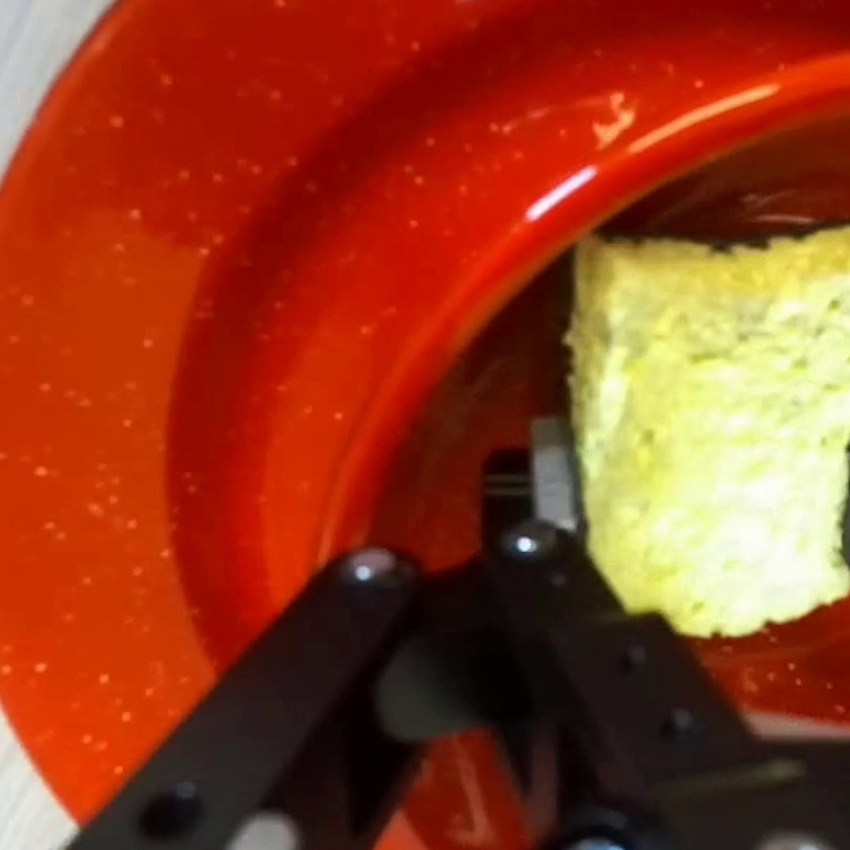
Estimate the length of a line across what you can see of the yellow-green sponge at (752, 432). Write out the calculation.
True size ≈ 6.3 cm
Edges: (741, 243), (765, 626)
Size in the image = √((765 − 741)² + (626 − 243)²) = 384 px
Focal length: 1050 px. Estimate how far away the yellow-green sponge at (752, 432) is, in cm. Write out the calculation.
Distance from the camera = focal length × true size / size in the image = 1050 × 6.3 / 384 = 17.2 cm
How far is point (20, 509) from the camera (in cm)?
17.2
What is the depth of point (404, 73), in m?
0.162
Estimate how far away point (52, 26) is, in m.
0.163
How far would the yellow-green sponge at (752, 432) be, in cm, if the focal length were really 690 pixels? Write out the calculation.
Distance from the camera = focal length × true size / size in the image = 690 × 6.3 / 384 = 11.3 cm
